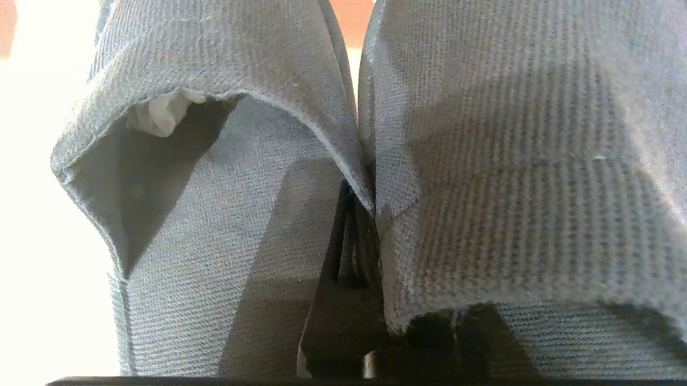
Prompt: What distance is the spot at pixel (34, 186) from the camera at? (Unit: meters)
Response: 0.298 meters

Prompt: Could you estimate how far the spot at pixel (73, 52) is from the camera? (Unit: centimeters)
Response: 26.6 centimeters

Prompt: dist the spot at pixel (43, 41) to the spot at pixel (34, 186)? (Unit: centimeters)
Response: 12.2 centimeters

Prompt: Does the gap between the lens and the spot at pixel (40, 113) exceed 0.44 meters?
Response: no

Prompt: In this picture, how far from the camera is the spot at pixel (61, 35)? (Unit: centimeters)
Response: 26.2 centimeters

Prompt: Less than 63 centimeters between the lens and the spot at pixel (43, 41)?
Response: yes

